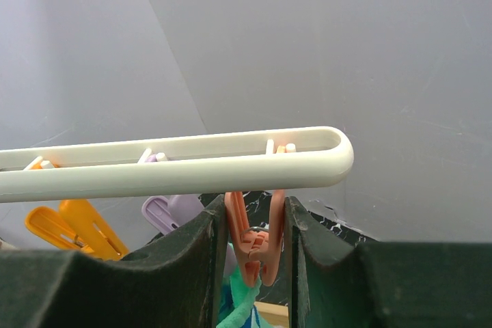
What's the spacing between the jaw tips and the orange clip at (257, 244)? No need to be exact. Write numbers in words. twenty-one millimetres
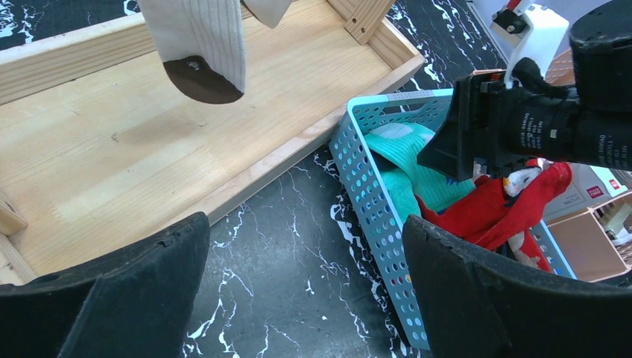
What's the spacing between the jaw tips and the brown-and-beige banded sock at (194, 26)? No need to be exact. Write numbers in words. one hundred fifty-six millimetres
